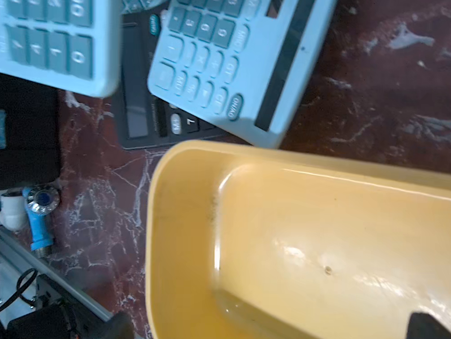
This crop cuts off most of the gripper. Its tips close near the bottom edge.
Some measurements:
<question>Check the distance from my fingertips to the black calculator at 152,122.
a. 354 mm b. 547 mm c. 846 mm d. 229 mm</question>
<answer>d</answer>
